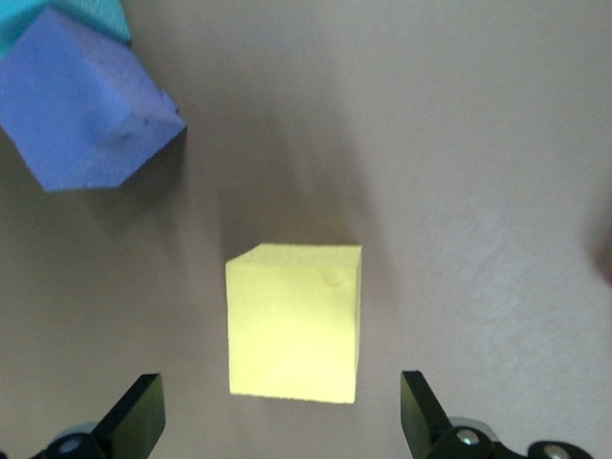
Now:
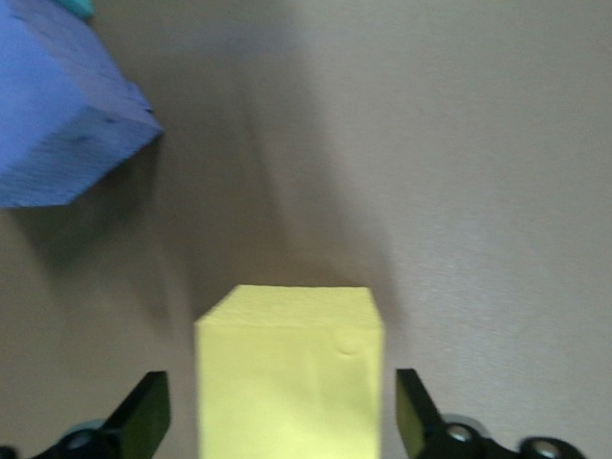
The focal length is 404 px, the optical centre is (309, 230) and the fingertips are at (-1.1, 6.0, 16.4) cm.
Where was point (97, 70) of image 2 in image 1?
[137, 83]
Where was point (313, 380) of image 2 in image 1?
[307, 304]
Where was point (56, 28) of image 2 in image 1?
[107, 57]
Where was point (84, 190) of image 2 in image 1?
[130, 175]
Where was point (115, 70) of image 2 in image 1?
[149, 82]
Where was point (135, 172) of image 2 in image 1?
[168, 159]
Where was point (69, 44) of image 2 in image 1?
[116, 67]
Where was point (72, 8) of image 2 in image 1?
[117, 38]
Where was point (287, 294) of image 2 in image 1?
[295, 247]
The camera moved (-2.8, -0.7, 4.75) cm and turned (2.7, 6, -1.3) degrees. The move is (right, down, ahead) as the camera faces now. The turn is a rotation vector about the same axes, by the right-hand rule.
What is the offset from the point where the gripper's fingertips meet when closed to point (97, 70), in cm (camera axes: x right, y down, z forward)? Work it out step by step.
In image 1: (137, 83)
Lens distortion: small
Without the rotation = (137, 83) rotated by (-2.7, -6, 1.3) degrees = (91, 93)
Parallax in y = 93 - 70 = 23 px
Pixels from centre = 93 - 230 = -137 px
Depth = (focal length · move down - pixels from centre · move ahead) / parallax = (404 · (-0.7) - (-137) · 4.75) / 23 = (-282.8 - (-650.75)) / 23 = 367.95 / 23 = 16.0 cm
Right of the camera = (x - centre x) · depth / focal length = (97 - 309) · 16.0 / 404 = -8.4 cm
Down from the camera = (y - centre y) · depth / focal length = (70 - 230) · 16.0 / 404 = -6.3 cm
From the fingertips = (right, down, depth) - fingertips = (-8.4, -6.3, 16.0) - (-1.1, 6.0, 16.4) = (-7.3, -12.3, -0.4) cm
Between the fingers? no
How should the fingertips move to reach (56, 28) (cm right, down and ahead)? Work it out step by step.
In image 1: (107, 57)
Lens distortion: small
Without the rotation = (107, 57) rotated by (-2.7, -6, 1.3) degrees = (60, 64)
Parallax in y = 64 - 28 = 36 px
Pixels from centre = 64 - 230 = -166 px
Depth = (focal length · move down - pixels from centre · move ahead) / parallax = (404 · (-0.7) - (-166) · 4.75) / 36 = (-282.8 - (-788.5)) / 36 = 505.7 / 36 = 14.0 cm
Right of the camera ≈ -8.9 cm
Down from the camera ≈ -7.1 cm
From the fingertips = (right, down, depth) - fingertips = (-8.9, -7.1, 14.0) - (-1.1, 6.0, 16.4) = (-7.8, -13.1, -2.4) cm
Between the fingers? no
